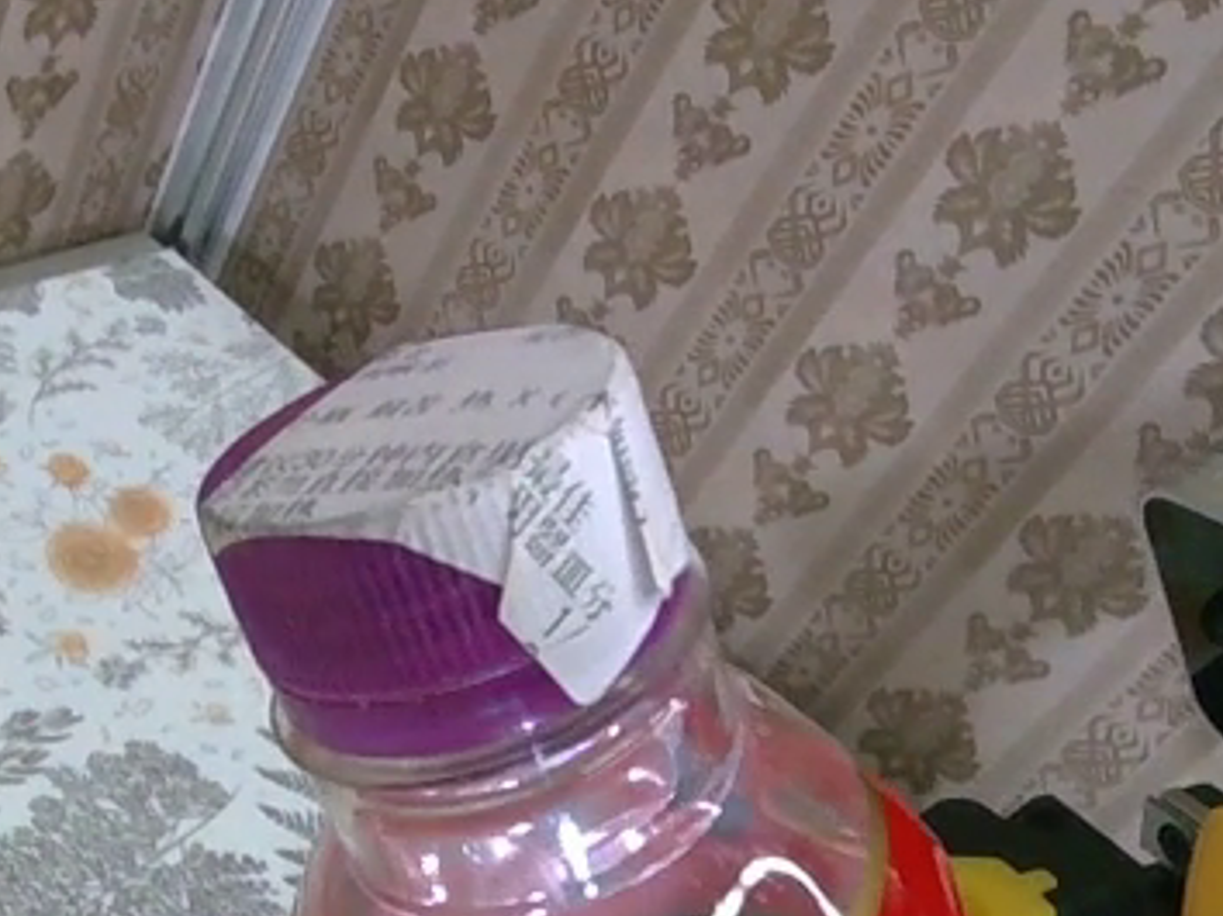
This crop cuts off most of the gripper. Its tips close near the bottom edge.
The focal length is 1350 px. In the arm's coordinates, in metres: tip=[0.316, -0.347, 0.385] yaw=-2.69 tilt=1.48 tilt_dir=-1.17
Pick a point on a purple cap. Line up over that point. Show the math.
Purple cap: pixel (433, 551)
Going straight down, the gripper lands at: (541, 888)
Offset right in the picture ≈ -0.019 m
Offset up in the picture ≈ 0.000 m
Picture right, in the arm's axes = (cos(yaw), sin(yaw)) = (cos(-2.69), sin(-2.69)) = (-0.900, -0.436)
Picture up, in the arm's axes = (-sin(yaw), cos(yaw)) = (0.436, -0.900)
Move = offset right × picture right + offset up × picture up = -0.019 × (-0.900, -0.436) + 0.000 × (0.436, -0.900) = (0.017, 0.008) m
New position = tip + move = (0.316, -0.347) + (0.017, 0.008) = (0.333, -0.339) m
Length of the move = √(0.017² + 0.008²) = 0.019 m
Lined up already (within 0.02 m)? 0.019 < 0.02, so yes
